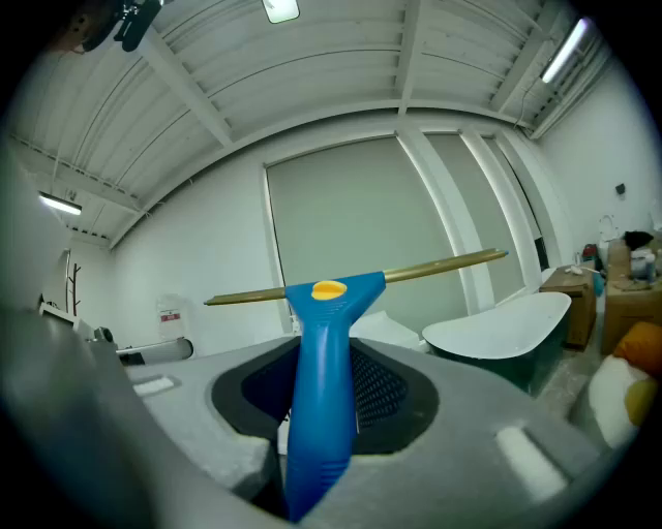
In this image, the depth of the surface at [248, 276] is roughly 1.19 metres.
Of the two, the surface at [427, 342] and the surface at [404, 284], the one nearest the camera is the surface at [427, 342].
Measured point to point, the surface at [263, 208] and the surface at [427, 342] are 1.64 metres apart.
